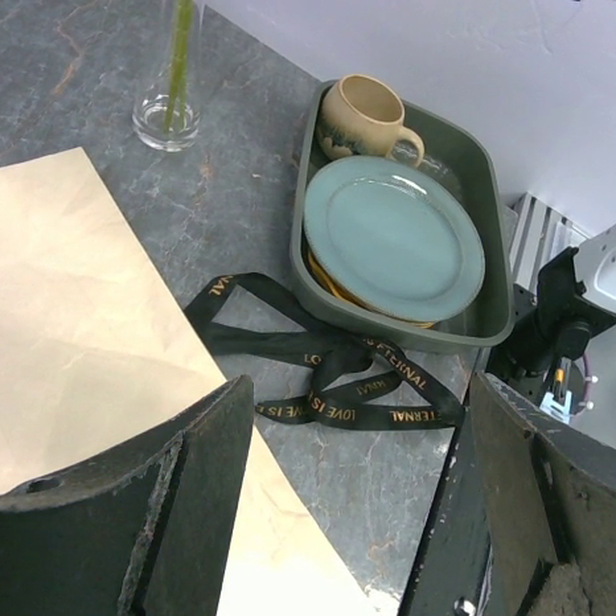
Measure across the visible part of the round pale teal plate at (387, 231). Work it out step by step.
Physical size: about 21.9 cm
Edges: (312, 179), (475, 296)
Size in pixels = sqrt((475 - 312)^2 + (296 - 179)^2) = 201 px
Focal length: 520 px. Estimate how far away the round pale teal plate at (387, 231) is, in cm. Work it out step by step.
Distance = focal length * physical size / size in pixels = 520 * 21.9 / 201 = 56.7 cm
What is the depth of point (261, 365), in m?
0.480
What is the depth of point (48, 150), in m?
0.501
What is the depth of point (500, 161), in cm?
79.3
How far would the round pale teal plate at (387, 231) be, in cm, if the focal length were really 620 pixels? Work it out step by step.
Distance = focal length * physical size / size in pixels = 620 * 21.9 / 201 = 67.6 cm
